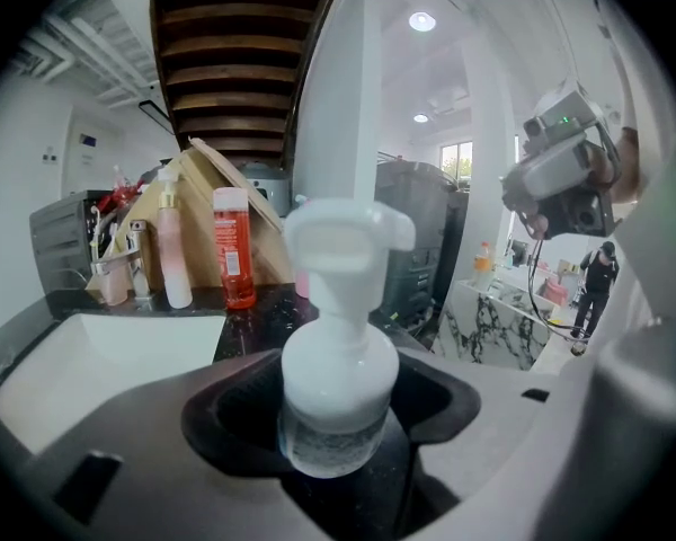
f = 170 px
Input: Pixel (212, 129) — depth? No need to be exact.
Output: 1.20 metres
Input: How far is pixel (489, 240) from where the picture was taken? No need to be exact.
Output: 0.84 metres
Input: What's the depth of pixel (205, 151) in this frame? No need to be exact.
Output: 0.22 metres
Input: I need to know: is pixel (443, 247) nearer the camera than pixel (242, 121) is? Yes or no?
Output: yes
